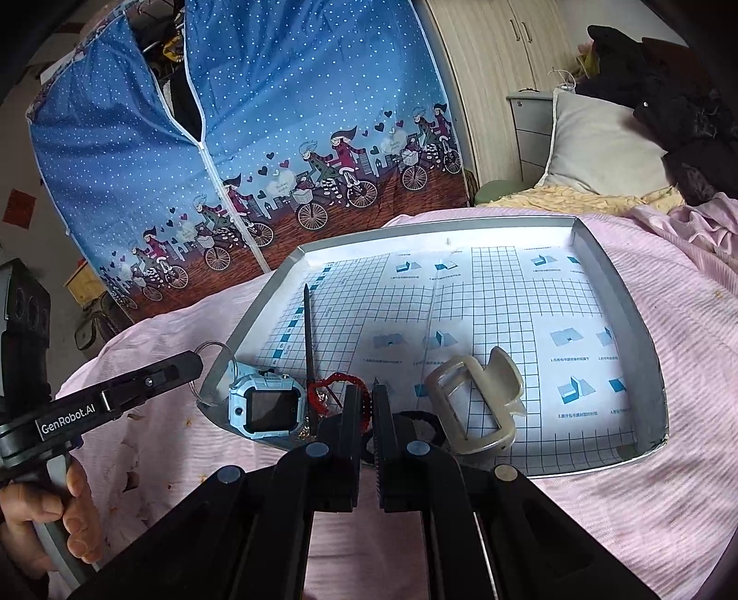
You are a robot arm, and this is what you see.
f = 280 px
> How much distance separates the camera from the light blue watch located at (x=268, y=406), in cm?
Approx. 16.9 centimetres
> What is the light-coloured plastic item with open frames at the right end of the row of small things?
A hair claw clip
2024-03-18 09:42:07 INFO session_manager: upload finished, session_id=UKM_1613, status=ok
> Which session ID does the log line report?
UKM_1613
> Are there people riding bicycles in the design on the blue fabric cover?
Yes, there are
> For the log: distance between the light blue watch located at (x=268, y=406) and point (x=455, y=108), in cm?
Approx. 103.3 centimetres
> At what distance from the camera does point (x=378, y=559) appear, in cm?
Approx. 11.8 centimetres
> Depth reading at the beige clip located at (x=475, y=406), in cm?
Approx. 14.4 centimetres
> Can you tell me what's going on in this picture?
A black gripper reaches toward a shallow tray of small personal items on a pink bedspread, with a hand holding another device at the left and a blue patterned wardrobe cover behind.
